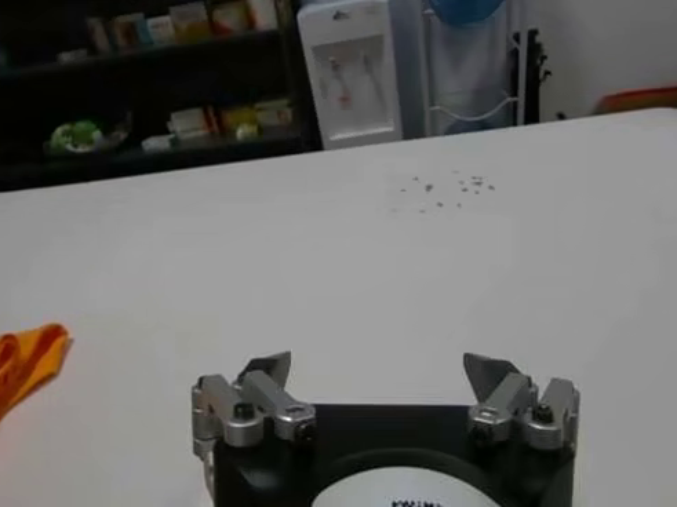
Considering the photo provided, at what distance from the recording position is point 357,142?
1.678 metres

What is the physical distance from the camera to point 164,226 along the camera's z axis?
56.7 cm

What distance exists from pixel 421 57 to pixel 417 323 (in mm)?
1644

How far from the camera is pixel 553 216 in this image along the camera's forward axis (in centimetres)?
42.9

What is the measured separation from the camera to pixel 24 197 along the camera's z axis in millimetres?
743

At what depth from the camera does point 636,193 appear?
43.3 cm

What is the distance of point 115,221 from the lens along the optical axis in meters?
0.605

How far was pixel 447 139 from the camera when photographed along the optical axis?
0.628m

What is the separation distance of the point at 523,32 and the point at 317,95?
0.729 meters

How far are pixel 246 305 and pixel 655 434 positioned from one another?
311 millimetres

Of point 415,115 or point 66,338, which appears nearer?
point 66,338

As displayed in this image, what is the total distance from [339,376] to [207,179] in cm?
44.1

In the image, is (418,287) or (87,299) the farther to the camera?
(87,299)

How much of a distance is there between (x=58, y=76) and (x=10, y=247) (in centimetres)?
180.0

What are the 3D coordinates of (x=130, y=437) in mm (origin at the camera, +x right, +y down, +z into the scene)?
(-142, 125, 311)

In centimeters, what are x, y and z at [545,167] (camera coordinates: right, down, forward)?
(24.0, -10.0, 51.2)

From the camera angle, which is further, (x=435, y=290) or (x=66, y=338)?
(x=66, y=338)

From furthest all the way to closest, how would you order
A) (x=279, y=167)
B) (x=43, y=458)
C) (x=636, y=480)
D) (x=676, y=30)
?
(x=676, y=30) > (x=279, y=167) > (x=43, y=458) > (x=636, y=480)

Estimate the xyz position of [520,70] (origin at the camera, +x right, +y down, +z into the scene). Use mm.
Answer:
(625, -627, 1521)

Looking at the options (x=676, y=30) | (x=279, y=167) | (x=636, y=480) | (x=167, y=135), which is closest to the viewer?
(x=636, y=480)

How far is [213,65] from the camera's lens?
1.926m

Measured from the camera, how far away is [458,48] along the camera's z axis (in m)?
1.810

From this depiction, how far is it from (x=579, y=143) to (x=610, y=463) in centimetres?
42.3
